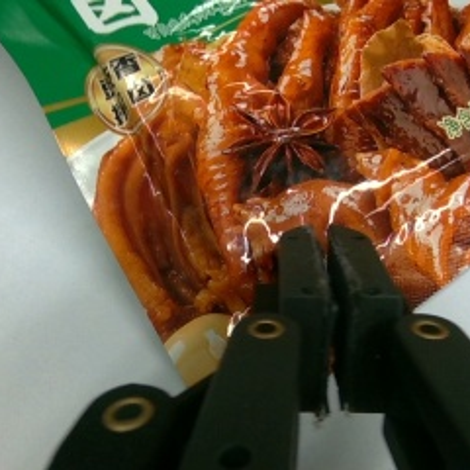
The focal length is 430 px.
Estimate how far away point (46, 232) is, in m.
0.121
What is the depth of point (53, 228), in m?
0.121
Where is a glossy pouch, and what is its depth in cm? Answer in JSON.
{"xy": [376, 147], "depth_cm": 12.2}
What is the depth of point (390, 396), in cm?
7.2
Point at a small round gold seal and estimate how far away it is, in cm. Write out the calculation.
Position in the image: (126, 87)
Opposite edges: (102, 121), (138, 50)
Apparent size = sqrt((138 - 102)^2 + (121 - 50)^2) = 80 px
Physical size: about 2.4 cm
Distance = focal length * physical size / apparent size = 430 * 2.4 / 80 = 12.9 cm
